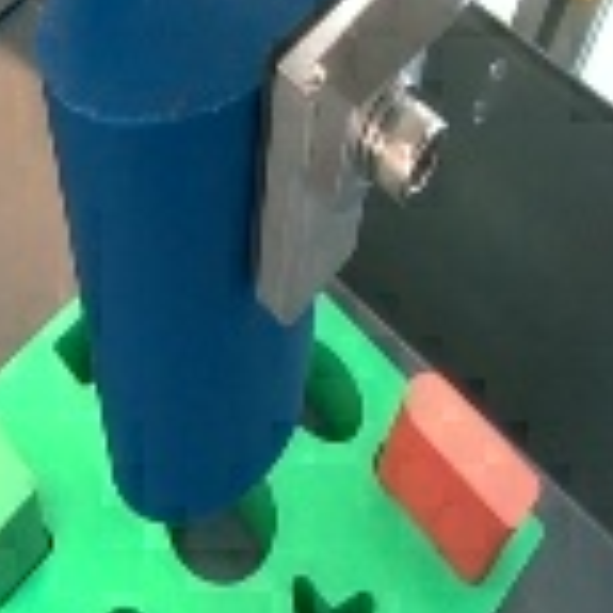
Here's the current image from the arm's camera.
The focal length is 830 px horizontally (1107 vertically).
What's the z-distance of pixel (162, 141) from the camera?

Pixel (162, 141) appears at a camera distance of 114 mm.

camera to pixel (146, 535) distance pls

Along the camera's viewing axis, pixel (146, 535) is 379 mm out.

Quick one: pixel (93, 71) or pixel (295, 551), which is farther out from the camera?

From the camera's viewpoint, the farther of pixel (295, 551) and pixel (93, 71) is pixel (295, 551).

